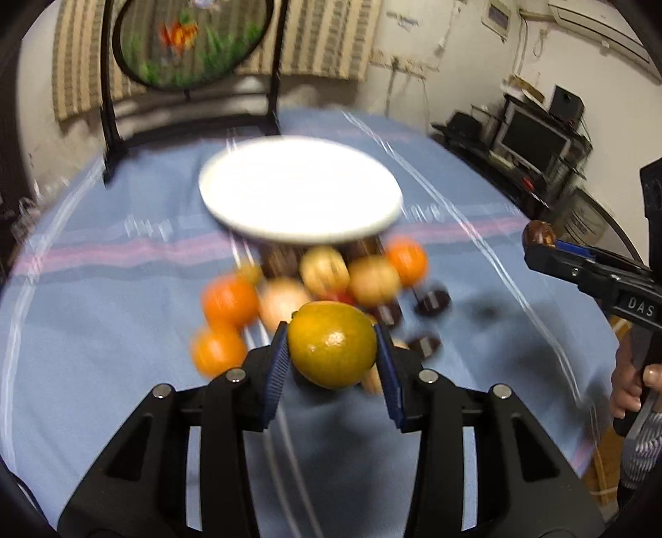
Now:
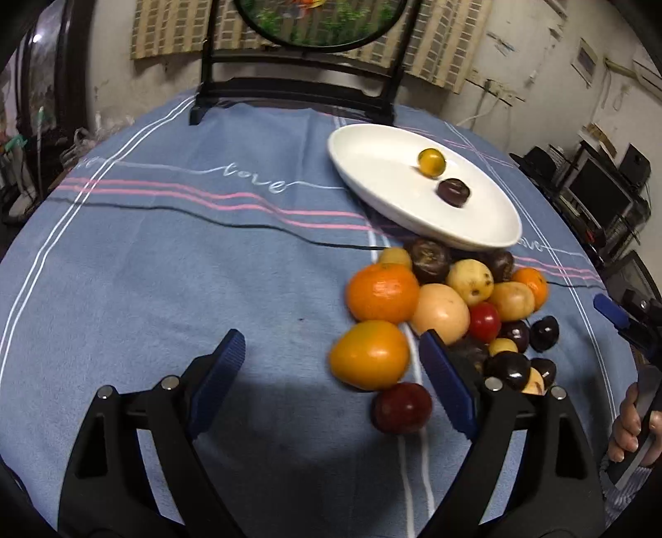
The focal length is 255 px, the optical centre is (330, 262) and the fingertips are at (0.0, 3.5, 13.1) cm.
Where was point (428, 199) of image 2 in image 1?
[296, 204]
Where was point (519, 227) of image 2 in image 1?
[400, 204]
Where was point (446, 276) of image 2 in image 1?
[299, 274]
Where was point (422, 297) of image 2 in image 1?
[265, 298]
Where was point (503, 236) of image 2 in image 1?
[378, 218]
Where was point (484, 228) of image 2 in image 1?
[352, 217]
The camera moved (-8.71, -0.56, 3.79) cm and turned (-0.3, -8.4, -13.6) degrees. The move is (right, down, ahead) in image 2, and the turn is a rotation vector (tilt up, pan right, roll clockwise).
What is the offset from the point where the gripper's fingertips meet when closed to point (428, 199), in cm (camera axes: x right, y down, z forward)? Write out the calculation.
Match in image 1: (296, 204)
Lens distortion: too large to triangulate
Depth by eye ≈ 27.4 cm
Right of the camera ≈ 11.3 cm
Down from the camera ≈ -7.3 cm
Offset = (right, down, depth) − fingertips = (11.3, -7.3, 27.4) − (0.0, 3.5, 13.1) = (11.3, -10.8, 14.3) cm
If I closed now, would that point be between the fingertips? no
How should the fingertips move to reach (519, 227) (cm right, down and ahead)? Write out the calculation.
Match in image 1: (400, 204)
Lens distortion: too large to triangulate
Depth by eye ≈ 23.8 cm
Right of the camera ≈ 22.2 cm
Down from the camera ≈ -4.1 cm
Offset = (right, down, depth) − fingertips = (22.2, -4.1, 23.8) − (0.0, 3.5, 13.1) = (22.2, -7.6, 10.7) cm
If I closed now, would that point be between the fingertips? no
